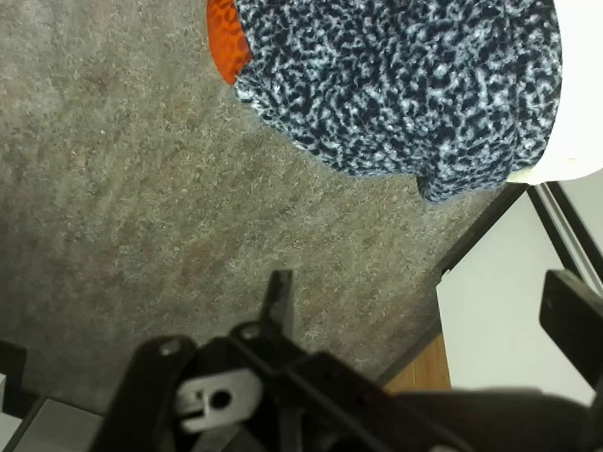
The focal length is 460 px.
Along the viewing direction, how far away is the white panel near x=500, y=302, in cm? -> It's 138.2cm away.
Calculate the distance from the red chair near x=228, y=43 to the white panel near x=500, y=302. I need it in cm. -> The distance is about 124.6cm.
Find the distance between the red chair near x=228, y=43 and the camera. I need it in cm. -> Close to 41.1cm.
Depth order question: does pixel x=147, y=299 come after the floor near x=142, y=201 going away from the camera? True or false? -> True.
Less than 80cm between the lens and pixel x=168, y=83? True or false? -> False.
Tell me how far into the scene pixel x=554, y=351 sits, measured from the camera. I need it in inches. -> It's about 43.5in away.
